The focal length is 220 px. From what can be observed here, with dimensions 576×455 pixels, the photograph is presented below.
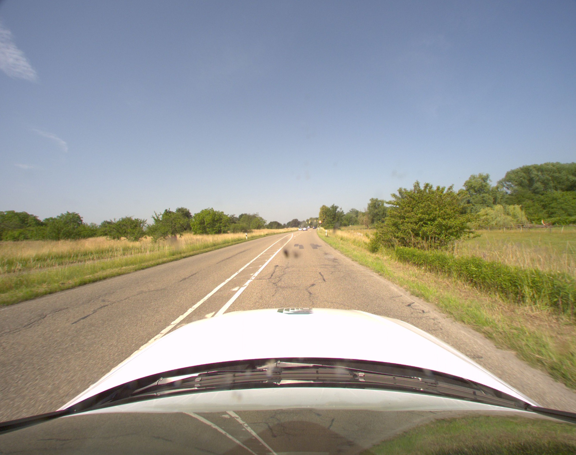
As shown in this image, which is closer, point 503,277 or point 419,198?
point 503,277

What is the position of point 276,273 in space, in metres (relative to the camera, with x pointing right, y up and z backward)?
(-0.52, -1.57, -7.22)

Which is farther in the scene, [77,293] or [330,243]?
[330,243]

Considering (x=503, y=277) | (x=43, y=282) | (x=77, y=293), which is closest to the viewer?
(x=503, y=277)

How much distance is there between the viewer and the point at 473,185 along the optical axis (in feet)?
252

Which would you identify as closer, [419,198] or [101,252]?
[419,198]

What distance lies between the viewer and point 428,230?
9.44 m

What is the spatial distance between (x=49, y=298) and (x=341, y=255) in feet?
34.7

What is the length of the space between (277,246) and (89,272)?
1153cm

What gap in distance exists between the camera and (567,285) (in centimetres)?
360

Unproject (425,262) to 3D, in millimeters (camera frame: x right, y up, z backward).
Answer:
(4687, -1265, -7565)

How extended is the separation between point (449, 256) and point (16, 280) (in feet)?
43.5

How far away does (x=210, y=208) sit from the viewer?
56258 mm

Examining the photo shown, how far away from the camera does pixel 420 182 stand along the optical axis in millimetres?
10386

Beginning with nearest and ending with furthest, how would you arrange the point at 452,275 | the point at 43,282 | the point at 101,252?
the point at 452,275 → the point at 43,282 → the point at 101,252

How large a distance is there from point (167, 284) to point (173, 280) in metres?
0.38

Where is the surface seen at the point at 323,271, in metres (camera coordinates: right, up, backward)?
(1.06, -1.53, -7.37)

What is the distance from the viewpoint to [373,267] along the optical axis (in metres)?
7.59

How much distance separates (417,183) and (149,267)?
12760mm

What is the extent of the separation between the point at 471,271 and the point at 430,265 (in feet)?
6.04

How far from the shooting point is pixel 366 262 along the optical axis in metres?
8.45

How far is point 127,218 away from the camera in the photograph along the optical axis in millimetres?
30246

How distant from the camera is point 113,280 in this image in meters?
6.64
